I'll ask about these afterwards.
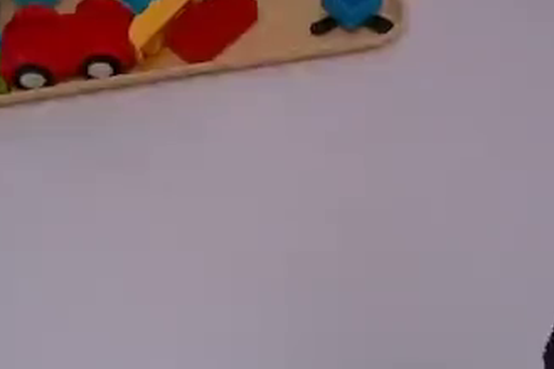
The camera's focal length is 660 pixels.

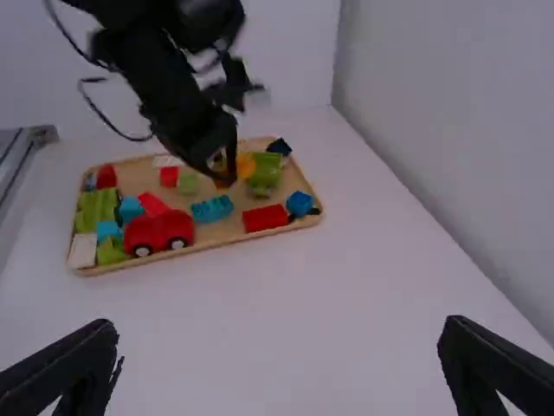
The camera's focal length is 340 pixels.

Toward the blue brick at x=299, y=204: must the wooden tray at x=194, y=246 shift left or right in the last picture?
right
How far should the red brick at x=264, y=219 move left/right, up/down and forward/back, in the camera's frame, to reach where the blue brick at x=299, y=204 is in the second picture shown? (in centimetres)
right by 5.2 cm / up by 2.2 cm / forward by 1.3 cm
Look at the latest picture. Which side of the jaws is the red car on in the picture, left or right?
left
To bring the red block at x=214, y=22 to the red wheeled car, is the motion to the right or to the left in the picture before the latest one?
left
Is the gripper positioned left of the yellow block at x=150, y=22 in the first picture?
no
